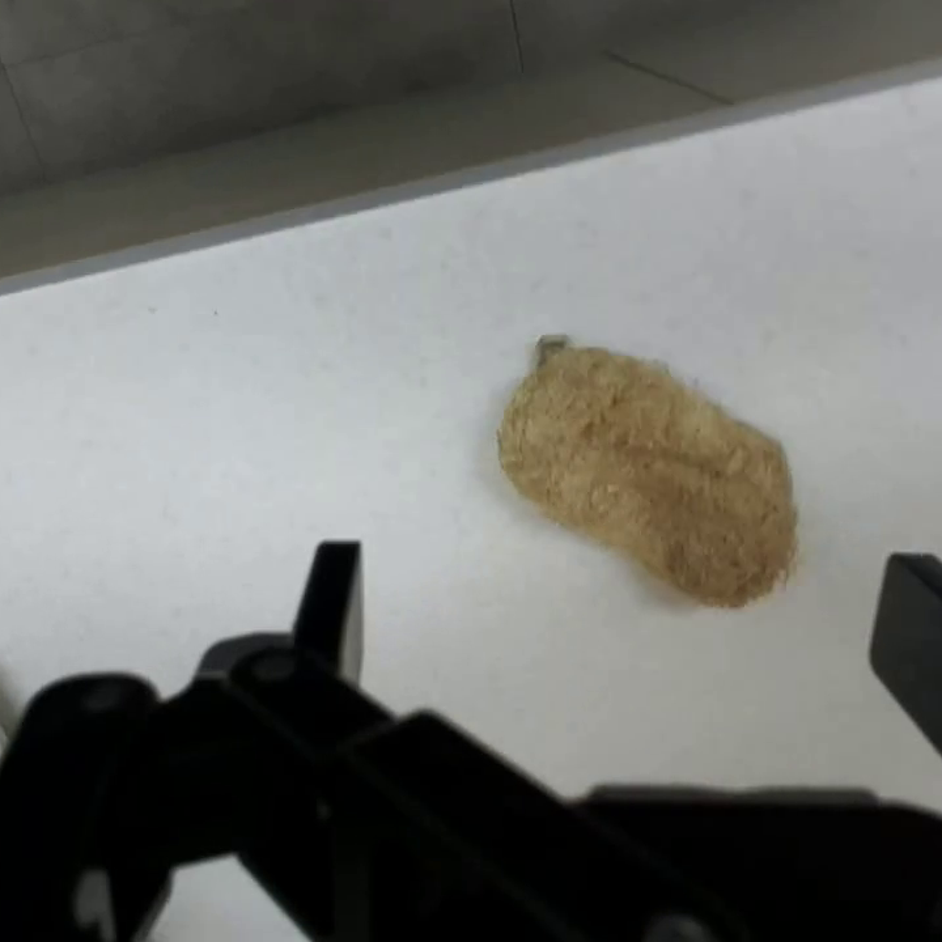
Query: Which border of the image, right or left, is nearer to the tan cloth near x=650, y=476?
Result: right
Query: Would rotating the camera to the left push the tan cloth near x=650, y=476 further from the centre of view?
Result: yes
